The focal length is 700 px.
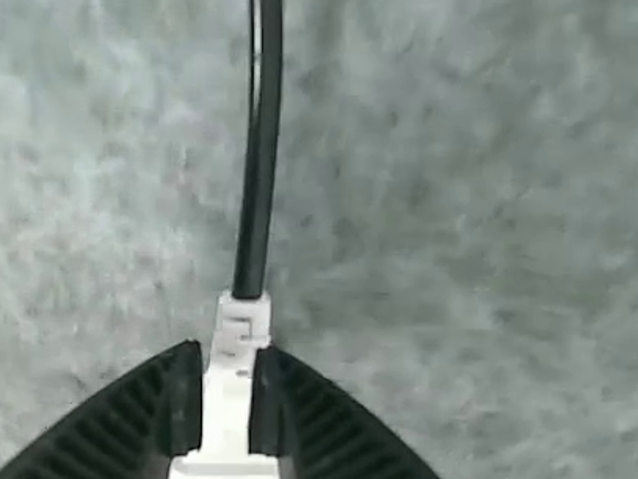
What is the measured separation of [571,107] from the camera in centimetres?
12.4

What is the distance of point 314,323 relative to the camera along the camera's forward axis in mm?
136

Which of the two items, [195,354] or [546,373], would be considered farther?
[546,373]

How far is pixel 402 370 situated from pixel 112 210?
0.209 ft

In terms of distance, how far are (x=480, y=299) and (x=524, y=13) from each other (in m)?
0.05

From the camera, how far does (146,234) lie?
5.00 inches

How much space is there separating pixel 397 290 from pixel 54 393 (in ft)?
0.23

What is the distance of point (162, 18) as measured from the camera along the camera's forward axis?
11.4 cm

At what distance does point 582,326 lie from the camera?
140 millimetres

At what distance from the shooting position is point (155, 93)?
0.387 ft

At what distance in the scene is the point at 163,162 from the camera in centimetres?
12.2

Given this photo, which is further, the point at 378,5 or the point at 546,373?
the point at 546,373

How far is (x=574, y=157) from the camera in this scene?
0.13m

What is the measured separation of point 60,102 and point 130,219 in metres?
0.02

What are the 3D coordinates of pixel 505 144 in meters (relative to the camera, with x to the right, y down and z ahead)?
(0.032, -0.016, 0.125)

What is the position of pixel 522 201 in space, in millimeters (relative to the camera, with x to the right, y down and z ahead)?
(36, -7, 129)

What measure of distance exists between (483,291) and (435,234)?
0.050 ft

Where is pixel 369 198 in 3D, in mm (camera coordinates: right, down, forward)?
(9, -7, 127)

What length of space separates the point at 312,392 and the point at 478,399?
0.148 ft

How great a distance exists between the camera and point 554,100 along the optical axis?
0.405 ft
